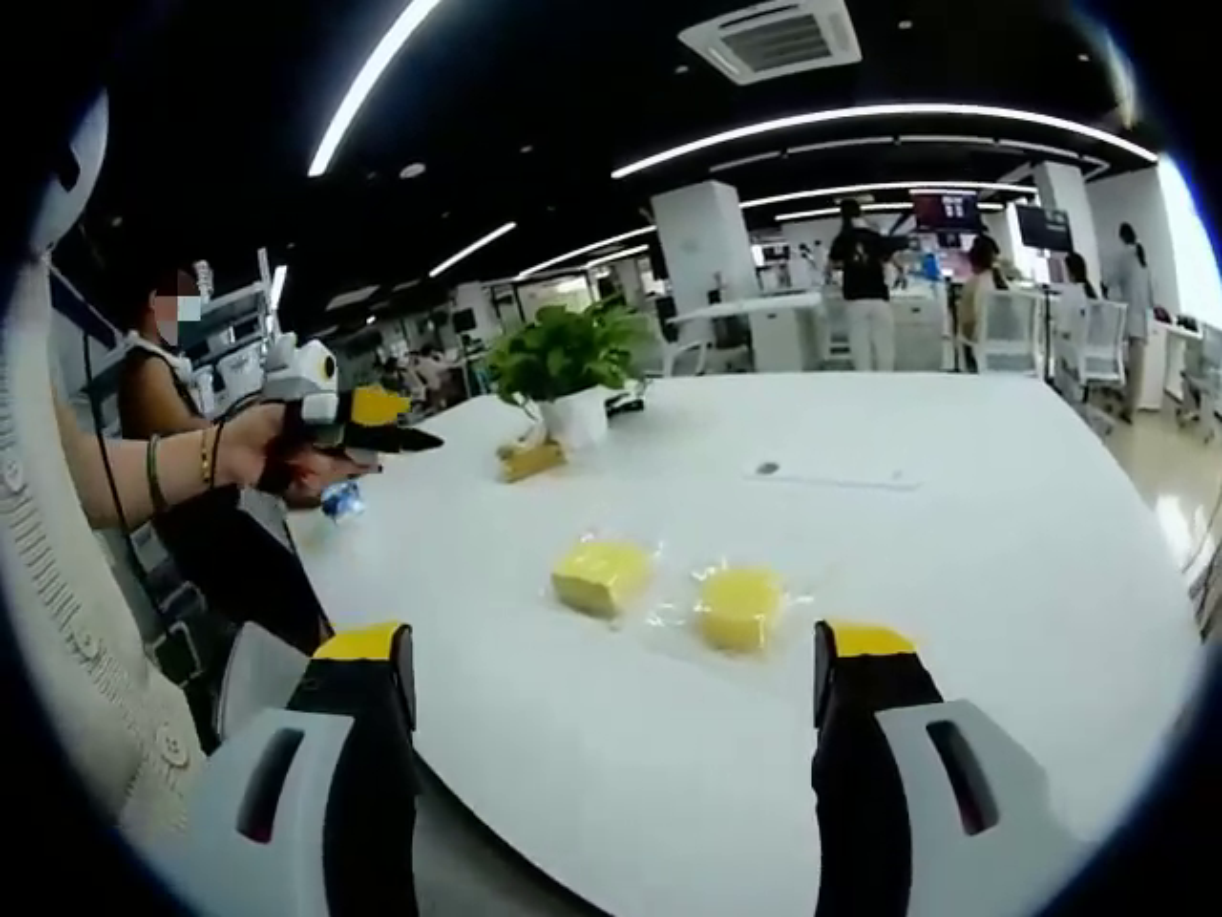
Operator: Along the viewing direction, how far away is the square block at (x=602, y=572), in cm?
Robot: Roughly 42.2 cm
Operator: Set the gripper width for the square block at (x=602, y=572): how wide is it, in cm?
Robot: Roughly 10.4 cm
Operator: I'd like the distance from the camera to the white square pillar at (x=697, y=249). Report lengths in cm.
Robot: Roughly 509.2 cm
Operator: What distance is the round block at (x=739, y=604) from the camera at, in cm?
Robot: Roughly 33.0 cm
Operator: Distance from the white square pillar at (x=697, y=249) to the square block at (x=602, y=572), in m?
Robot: Roughly 5.663 m
